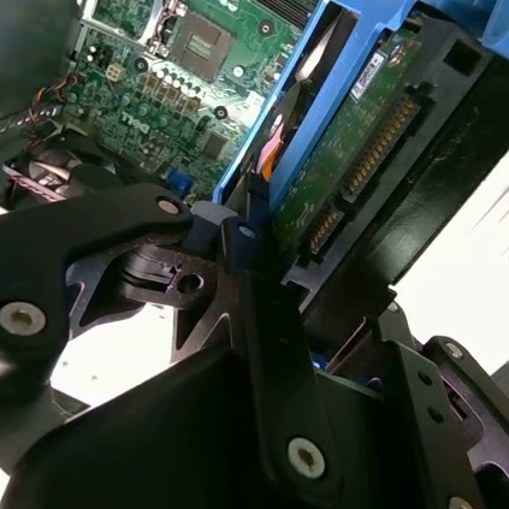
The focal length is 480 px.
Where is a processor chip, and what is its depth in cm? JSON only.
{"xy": [202, 46], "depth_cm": 37.3}
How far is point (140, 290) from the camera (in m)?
0.108
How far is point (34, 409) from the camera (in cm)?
6.8
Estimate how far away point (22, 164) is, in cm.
30.5
